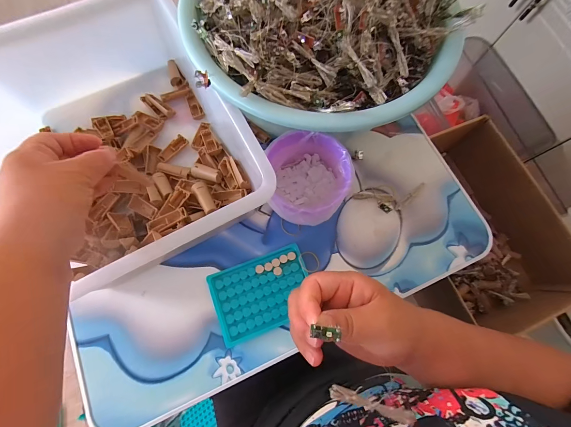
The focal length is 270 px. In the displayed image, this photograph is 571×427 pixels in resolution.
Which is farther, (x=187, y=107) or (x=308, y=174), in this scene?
(x=187, y=107)

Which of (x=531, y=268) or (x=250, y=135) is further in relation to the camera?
(x=531, y=268)

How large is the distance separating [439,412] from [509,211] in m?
0.613

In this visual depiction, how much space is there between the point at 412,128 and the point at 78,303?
0.573 metres

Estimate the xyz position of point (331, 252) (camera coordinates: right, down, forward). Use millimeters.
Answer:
(67, 57, 391)

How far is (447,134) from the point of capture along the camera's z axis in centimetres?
71.8

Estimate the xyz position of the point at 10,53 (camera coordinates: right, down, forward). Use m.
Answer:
(-0.373, -0.217, 0.367)

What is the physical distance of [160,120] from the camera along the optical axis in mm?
431

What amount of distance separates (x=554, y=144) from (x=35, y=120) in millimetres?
1275

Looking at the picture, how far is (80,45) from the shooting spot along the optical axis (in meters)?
0.423

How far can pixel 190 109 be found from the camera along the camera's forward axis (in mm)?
444

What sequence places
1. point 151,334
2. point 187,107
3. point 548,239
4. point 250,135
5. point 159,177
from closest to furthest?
point 250,135, point 151,334, point 159,177, point 187,107, point 548,239

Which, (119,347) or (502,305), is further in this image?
(502,305)

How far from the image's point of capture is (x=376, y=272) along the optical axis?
382mm

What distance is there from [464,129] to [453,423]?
26.26 inches

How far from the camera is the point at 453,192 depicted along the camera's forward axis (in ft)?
1.400

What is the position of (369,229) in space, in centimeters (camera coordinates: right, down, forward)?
(12.5, 2.4, 40.2)

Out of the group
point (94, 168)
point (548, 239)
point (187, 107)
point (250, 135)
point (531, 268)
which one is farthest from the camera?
point (531, 268)

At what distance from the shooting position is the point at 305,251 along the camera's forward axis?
0.388 m

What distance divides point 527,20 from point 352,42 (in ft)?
3.011

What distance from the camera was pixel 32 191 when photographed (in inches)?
7.59

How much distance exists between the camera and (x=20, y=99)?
0.399 meters

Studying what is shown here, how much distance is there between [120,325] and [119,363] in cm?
4.6
